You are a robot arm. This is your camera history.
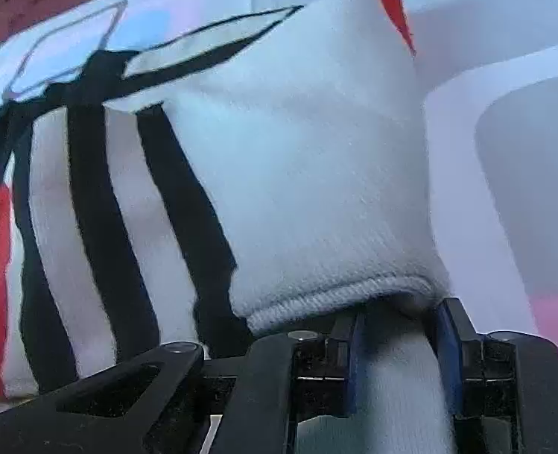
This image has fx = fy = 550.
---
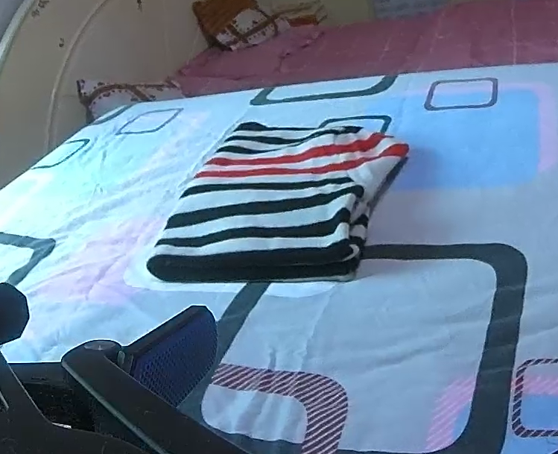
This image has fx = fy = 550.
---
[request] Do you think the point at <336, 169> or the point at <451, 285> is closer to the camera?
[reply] The point at <451, 285>
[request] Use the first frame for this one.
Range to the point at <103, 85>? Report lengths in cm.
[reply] ~37.5 cm
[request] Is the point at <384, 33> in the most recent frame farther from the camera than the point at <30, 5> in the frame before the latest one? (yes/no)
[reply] Yes
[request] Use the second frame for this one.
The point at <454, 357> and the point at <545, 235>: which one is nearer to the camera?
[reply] The point at <454, 357>
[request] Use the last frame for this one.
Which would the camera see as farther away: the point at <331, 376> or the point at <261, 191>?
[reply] The point at <261, 191>
